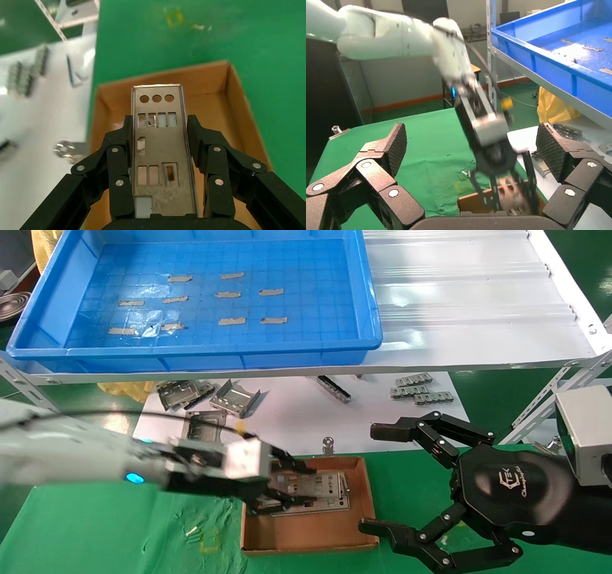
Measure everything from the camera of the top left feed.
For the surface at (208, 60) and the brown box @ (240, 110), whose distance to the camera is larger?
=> The surface at (208, 60).
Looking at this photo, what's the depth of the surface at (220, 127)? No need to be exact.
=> 12 inches.
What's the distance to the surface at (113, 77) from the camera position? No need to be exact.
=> 15 inches.
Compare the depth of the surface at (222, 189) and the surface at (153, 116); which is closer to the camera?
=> The surface at (222, 189).
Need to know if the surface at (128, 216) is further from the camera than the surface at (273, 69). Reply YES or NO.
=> NO.
